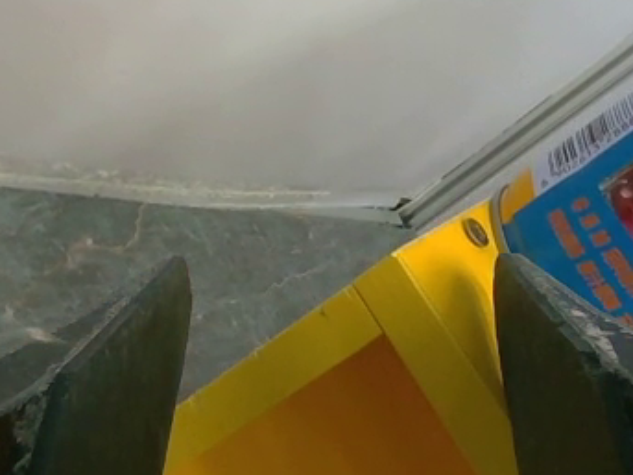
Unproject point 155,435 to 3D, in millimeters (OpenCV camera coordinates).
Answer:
(-27, 33, 126)

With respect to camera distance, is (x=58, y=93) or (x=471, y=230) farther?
(x=58, y=93)

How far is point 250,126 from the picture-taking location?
59.8 cm

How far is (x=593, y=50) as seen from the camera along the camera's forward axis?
75.9cm

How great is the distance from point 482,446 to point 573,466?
0.040m

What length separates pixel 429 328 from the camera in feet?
0.465

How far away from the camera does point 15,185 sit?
0.528m

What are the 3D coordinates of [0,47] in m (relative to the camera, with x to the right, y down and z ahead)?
(-0.184, -0.111, 0.418)

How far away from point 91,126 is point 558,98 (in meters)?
0.548

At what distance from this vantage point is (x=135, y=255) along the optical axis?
0.577 meters

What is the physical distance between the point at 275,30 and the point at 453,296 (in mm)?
390

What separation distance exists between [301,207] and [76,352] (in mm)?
674

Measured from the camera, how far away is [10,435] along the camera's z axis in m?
0.073

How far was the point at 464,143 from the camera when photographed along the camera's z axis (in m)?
0.844

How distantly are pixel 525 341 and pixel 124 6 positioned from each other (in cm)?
37.3

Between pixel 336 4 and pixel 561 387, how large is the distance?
1.447 ft

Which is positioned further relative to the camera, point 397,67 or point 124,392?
point 397,67

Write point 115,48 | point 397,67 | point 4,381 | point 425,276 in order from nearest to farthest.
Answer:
1. point 4,381
2. point 425,276
3. point 115,48
4. point 397,67

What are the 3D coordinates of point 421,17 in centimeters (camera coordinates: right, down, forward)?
(8.4, -17.5, 55.8)

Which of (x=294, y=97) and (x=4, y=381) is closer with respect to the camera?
(x=4, y=381)

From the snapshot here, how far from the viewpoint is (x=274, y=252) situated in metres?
0.700

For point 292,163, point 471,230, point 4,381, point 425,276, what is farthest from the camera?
point 292,163

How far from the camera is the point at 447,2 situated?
554 millimetres
